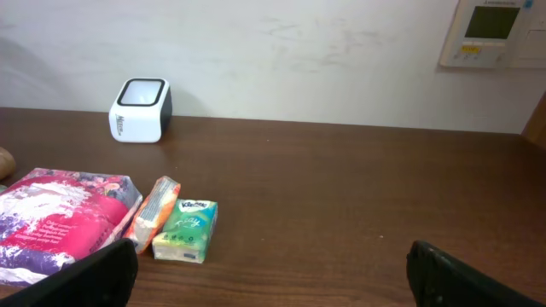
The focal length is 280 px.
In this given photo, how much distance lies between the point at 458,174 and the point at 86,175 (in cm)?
55.6

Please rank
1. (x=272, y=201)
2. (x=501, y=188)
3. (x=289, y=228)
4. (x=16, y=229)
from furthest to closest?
1. (x=501, y=188)
2. (x=272, y=201)
3. (x=289, y=228)
4. (x=16, y=229)

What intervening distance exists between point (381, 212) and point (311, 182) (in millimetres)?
109

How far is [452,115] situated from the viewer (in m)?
0.614

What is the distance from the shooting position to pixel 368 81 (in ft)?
1.905

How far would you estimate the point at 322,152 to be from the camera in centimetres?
51.4

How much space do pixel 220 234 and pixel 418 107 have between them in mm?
515

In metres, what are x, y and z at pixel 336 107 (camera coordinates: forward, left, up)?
(0.612, -0.146, 0.099)

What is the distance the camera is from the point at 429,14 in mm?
509

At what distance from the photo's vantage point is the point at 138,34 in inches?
21.51

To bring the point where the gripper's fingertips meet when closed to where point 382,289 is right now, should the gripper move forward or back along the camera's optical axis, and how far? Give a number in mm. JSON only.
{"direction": "forward", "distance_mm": 178}

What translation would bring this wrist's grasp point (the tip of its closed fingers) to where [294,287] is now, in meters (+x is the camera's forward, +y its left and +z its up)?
(0.175, -0.024, -0.098)

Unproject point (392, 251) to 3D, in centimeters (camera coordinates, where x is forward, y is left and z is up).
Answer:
(31.4, -13.9, -11.4)

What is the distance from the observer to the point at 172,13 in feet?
1.726

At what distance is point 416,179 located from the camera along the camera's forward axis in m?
0.449

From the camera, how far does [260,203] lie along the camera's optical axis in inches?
14.88

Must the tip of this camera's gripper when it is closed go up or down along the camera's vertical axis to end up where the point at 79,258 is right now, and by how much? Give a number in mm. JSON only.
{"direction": "down", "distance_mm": 56}

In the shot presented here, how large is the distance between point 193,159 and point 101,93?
31.4 cm

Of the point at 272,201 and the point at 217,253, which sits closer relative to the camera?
the point at 217,253

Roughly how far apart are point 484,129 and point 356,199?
1.484ft

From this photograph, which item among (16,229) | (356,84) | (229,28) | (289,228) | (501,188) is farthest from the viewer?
(356,84)

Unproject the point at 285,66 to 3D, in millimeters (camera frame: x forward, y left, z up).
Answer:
(570, -31, 176)

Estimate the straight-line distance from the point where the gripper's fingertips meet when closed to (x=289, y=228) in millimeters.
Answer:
253

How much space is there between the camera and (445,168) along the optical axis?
0.484 meters

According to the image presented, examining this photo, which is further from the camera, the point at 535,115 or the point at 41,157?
the point at 535,115

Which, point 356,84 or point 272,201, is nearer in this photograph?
point 272,201

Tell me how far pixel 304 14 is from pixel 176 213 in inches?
16.72
